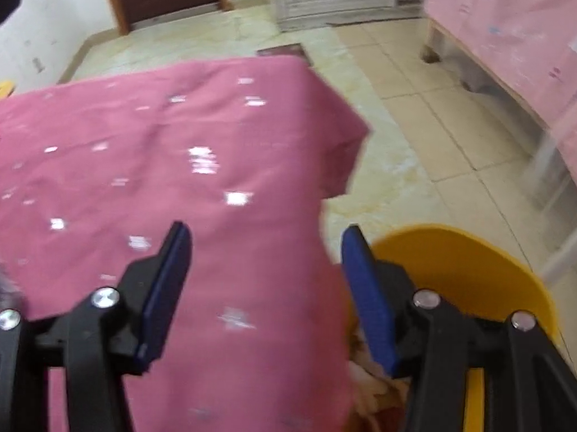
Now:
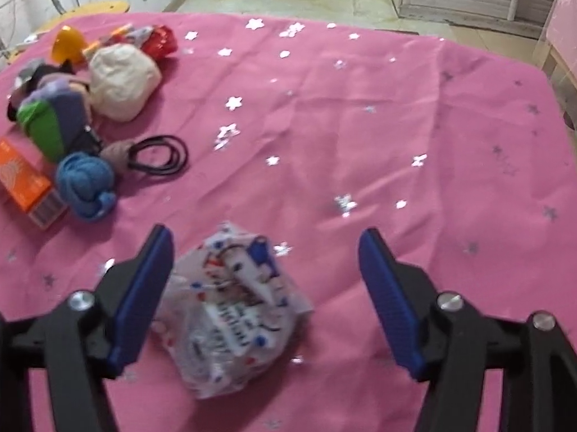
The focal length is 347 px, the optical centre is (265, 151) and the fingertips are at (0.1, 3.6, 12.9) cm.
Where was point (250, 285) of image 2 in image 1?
out of view
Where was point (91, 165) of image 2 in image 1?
out of view
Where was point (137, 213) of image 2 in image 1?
out of view
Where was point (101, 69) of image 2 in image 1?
out of view
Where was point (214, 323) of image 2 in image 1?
out of view
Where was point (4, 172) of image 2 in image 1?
out of view
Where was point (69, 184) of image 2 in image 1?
out of view
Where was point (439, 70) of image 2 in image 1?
[164, 95]
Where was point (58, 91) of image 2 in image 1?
out of view
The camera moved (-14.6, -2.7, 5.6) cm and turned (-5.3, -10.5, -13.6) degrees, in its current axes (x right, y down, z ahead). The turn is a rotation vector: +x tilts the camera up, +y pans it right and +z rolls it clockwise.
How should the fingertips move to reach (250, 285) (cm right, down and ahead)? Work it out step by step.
In image 1: out of view, so can't triangulate
Depth by eye ≈ 11.8 cm
Right of the camera ≈ -0.5 cm
Down from the camera ≈ 4.8 cm
Offset = (right, down, depth) - fingertips = (-0.5, 4.8, 11.8) - (0.1, 3.6, 12.9) = (-0.6, 1.2, -1.1) cm
Between the fingers? yes
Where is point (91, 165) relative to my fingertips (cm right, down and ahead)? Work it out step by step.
In image 1: out of view, so can't triangulate
Depth by eye ≈ 17.2 cm
Right of the camera ≈ -9.5 cm
Down from the camera ≈ 0.8 cm
Offset = (right, down, depth) - fingertips = (-9.5, 0.8, 17.2) - (0.1, 3.6, 12.9) = (-9.6, -2.8, 4.3) cm
Between the fingers? no
